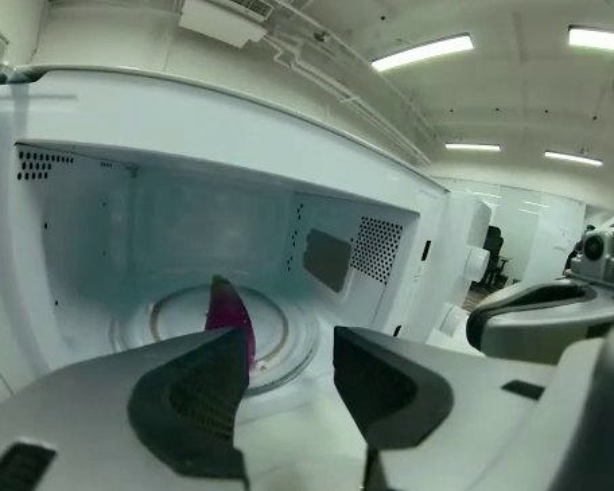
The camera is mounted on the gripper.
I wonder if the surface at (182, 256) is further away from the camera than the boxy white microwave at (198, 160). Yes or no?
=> yes
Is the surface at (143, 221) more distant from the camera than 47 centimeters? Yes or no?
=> no
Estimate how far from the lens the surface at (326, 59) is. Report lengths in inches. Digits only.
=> 97
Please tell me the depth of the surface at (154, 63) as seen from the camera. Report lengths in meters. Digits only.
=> 1.39
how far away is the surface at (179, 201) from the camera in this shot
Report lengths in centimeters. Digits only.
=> 30
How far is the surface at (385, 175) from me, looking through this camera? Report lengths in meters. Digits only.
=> 0.14
